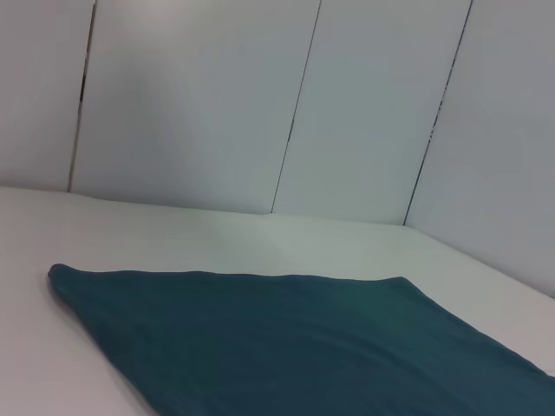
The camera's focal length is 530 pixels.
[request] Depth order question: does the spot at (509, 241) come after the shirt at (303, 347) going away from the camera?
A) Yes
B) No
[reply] A
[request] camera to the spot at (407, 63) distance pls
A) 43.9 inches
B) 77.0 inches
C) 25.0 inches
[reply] A
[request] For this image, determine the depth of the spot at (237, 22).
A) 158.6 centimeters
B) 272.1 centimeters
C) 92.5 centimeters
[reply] C
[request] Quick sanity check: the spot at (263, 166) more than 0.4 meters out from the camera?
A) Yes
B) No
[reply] A
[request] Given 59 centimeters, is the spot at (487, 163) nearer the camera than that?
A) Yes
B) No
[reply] B
